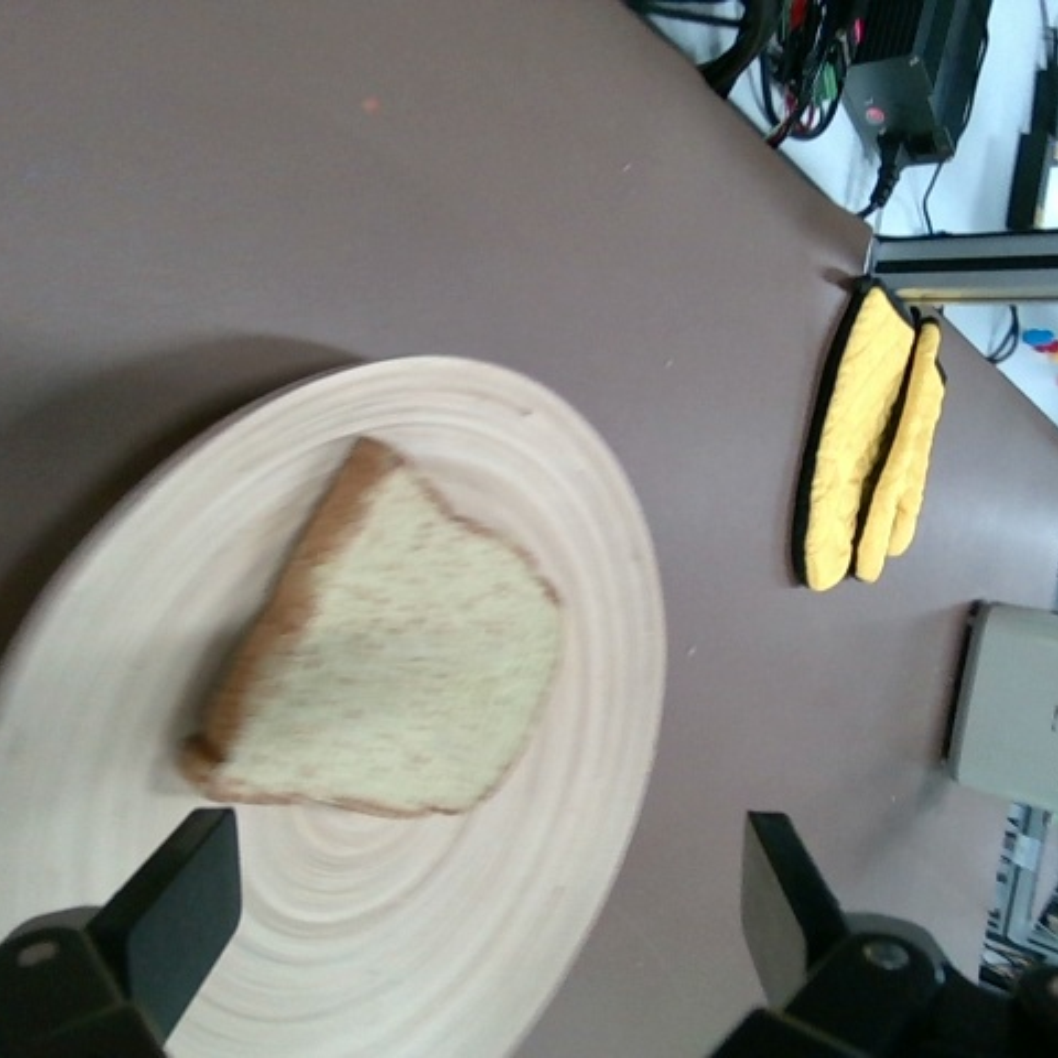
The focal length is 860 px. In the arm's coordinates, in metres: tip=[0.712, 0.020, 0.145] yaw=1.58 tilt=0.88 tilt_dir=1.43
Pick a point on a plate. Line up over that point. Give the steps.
Plate: at (73, 660)
Where the gripper would land: (173, 707)
Gap right in the picture ≈ -0.030 m
Gap up in the picture ≈ 0.026 m
Picture right, in the arm's axes = (cos(yaw), sin(yaw)) = (cos(1.58), sin(1.58)) = (-0.009, 1.000)
Picture up, in the arm's axes = (-sin(yaw), cos(yaw)) = (-1.000, -0.009)
Move = gap right × picture right + gap up × picture up = -0.030 × (-0.009, 1.000) + 0.026 × (-1.000, -0.009) = (-0.026, -0.030) m
Target = tip + move = (0.712, 0.020) + (-0.026, -0.030) = (0.686, -0.010) m
Distance to move = √((-0.026)² + (-0.030)²) = 0.040 m
Lined up to begin with (within 0.02 m)? 0.040 ≥ 0.02, so no
